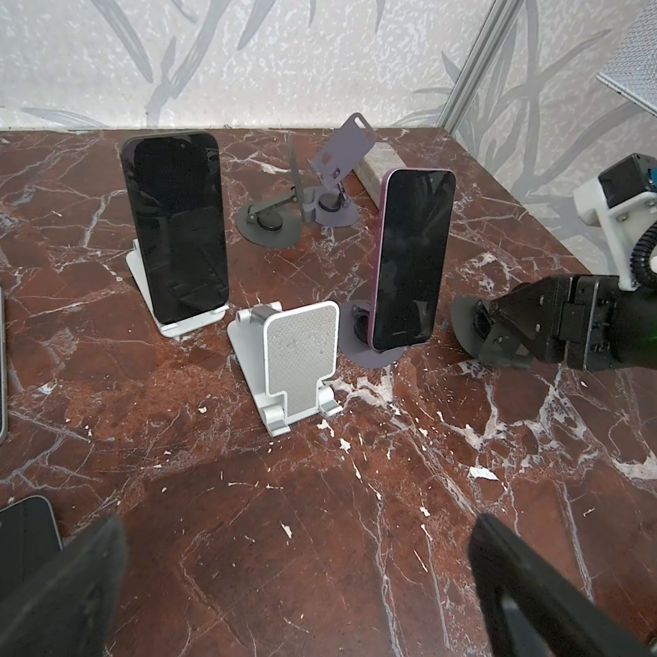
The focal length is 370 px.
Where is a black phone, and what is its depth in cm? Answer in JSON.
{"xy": [169, 165], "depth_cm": 26.7}
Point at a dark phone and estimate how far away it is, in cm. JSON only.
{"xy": [418, 190], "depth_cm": 29.8}
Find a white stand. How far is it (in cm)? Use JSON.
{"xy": [283, 343], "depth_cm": 27.6}
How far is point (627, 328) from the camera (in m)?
0.262
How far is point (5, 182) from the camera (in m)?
0.409
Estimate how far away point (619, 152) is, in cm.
56.7
